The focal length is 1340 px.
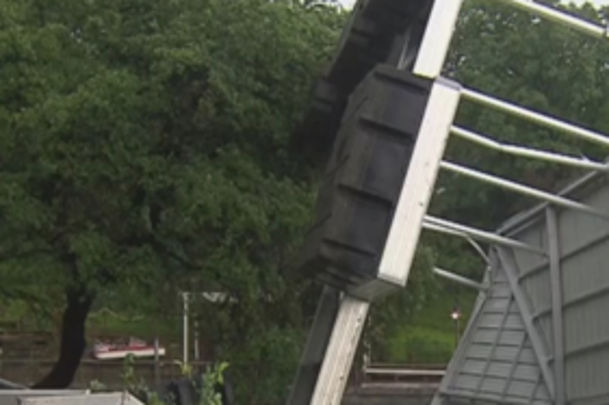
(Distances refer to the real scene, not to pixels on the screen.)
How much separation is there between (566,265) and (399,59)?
19.6 feet

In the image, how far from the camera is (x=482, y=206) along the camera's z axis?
42520 millimetres

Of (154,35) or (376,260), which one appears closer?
(376,260)

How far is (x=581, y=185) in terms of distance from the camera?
18.1 m

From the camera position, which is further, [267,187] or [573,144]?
[573,144]

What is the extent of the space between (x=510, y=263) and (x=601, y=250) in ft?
15.2

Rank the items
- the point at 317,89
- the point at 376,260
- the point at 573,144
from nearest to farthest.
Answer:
the point at 376,260
the point at 317,89
the point at 573,144

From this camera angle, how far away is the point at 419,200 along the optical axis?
1193 cm

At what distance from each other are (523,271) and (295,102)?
4.90 m

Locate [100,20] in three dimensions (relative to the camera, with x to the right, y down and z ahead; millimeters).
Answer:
(-2955, -2636, 19820)

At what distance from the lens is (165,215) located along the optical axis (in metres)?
18.9

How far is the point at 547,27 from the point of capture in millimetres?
42136

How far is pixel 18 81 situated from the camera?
19.0 meters

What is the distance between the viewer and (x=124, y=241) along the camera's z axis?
62.4 feet

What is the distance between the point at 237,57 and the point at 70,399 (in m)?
16.4

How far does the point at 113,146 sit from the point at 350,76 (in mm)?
3784

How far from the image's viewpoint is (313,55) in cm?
1983

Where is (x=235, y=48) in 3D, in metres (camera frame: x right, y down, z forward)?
(-0.99, -2.19, 19.38)

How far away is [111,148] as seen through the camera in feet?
61.0

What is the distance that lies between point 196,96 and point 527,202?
77.7 ft

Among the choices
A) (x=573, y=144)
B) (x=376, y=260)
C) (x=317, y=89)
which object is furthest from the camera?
(x=573, y=144)

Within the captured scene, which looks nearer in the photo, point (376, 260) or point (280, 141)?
point (376, 260)

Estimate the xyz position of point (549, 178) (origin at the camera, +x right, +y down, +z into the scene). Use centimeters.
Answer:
(714, -70, 3901)
